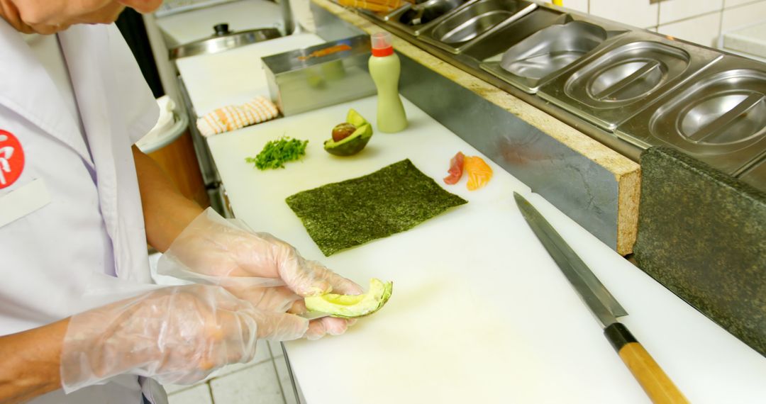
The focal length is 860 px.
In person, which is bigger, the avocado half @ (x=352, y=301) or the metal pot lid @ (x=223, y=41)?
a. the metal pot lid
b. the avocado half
a
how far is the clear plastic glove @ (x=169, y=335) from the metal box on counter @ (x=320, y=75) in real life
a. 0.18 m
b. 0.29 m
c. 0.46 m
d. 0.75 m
d
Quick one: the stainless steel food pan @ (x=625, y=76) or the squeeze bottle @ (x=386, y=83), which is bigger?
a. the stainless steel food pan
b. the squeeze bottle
a
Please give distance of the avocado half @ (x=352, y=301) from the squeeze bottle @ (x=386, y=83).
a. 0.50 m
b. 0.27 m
a
